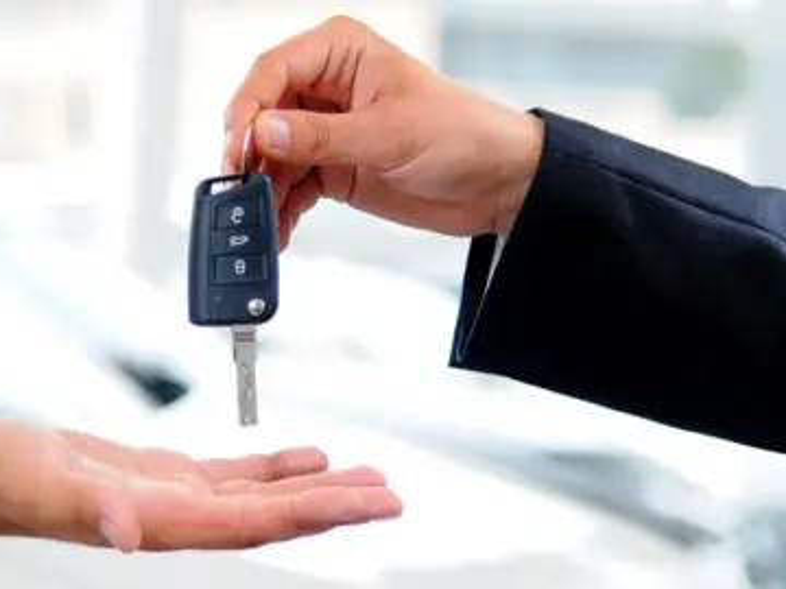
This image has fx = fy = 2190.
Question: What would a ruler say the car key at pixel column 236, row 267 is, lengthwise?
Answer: I'd put the car key at pixel column 236, row 267 at 13.5 cm.

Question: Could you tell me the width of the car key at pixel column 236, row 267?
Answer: Somewhere near 4.1 cm.

